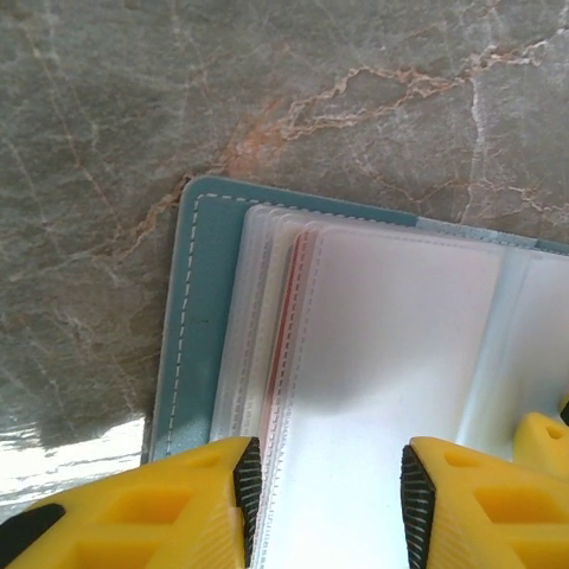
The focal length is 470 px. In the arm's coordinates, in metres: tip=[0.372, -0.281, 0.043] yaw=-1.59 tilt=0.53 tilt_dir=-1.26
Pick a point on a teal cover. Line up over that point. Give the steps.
Teal cover: pixel (195, 332)
Spot straight below the gripper: (295, 417)
Error right in the image ≈ -0.018 m
Error up in the image ≈ 0.022 m
Image right, in the arm's axes = (cos(yaw), sin(yaw)) = (cos(-1.59), sin(-1.59)) = (-0.019, -1.000)
Image up, in the arm's axes = (-sin(yaw), cos(yaw)) = (1.000, -0.019)
Move = error right · image right + error up · image up = -0.018 · (-0.019, -1.000) + 0.022 · (1.000, -0.019) = (0.022, 0.018) m
Goal = tip + move = (0.372, -0.281) + (0.022, 0.018) = (0.394, -0.263) m
Length of the move = √(0.022² + 0.018²) = 0.028 m
Lined up to begin with (within 0.02 m)? 0.028 ≥ 0.02, so no
